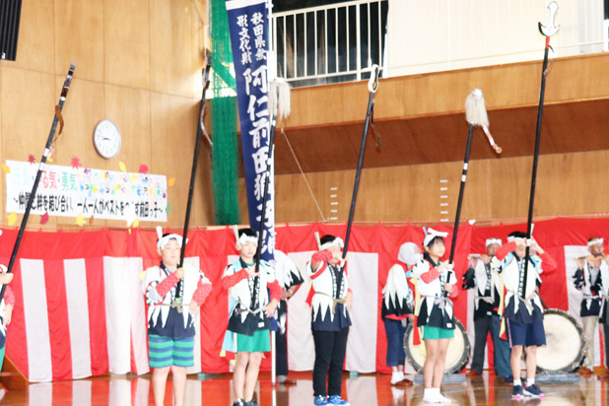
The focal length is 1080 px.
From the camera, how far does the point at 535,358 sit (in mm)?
9696

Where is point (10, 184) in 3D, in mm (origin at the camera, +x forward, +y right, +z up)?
(12879, -3516, 217)

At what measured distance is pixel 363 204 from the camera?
15.6m

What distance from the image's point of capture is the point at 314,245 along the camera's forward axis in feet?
42.3

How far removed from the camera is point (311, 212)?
15.9 metres

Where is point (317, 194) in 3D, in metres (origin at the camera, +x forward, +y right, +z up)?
(15.87, 0.20, 0.12)

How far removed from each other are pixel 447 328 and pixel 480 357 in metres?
3.25

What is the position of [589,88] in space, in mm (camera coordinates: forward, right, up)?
(12772, 3387, 1362)

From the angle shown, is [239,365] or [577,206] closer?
[239,365]

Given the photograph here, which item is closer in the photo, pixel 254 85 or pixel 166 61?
pixel 254 85

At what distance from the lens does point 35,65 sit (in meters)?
13.4

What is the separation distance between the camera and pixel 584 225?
12.3m

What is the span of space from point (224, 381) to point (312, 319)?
124 inches

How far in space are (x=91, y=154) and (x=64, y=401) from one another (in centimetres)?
476

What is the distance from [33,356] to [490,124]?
6308 millimetres

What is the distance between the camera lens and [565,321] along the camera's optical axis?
11.2 metres

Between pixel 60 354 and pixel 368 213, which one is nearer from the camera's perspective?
pixel 60 354

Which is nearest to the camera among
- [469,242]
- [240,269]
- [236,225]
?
[240,269]

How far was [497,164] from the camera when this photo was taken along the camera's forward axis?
579 inches

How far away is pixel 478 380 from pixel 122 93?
6.29m

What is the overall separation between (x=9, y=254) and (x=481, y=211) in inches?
254

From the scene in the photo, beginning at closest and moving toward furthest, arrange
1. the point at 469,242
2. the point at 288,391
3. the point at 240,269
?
the point at 240,269, the point at 288,391, the point at 469,242

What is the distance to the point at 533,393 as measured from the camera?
928cm
